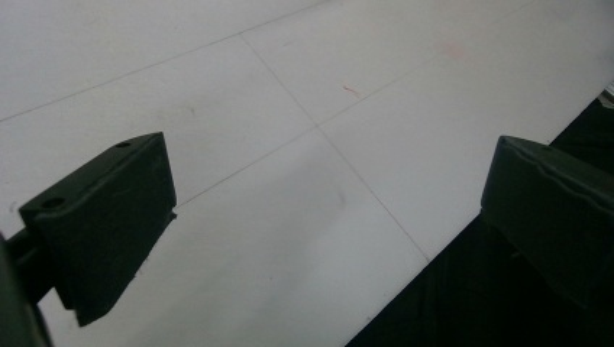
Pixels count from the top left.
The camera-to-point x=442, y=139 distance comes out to 0.223 m.
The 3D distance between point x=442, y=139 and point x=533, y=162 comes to 0.160 m.
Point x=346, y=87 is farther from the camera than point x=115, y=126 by 0.047 m.
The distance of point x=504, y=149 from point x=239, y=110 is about 0.155 m.
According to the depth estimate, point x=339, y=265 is 0.170 m from the camera.
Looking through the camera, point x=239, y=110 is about 0.199 m away.
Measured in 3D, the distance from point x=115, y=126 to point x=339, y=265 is 0.148 m.
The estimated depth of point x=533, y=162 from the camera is 0.071 m.
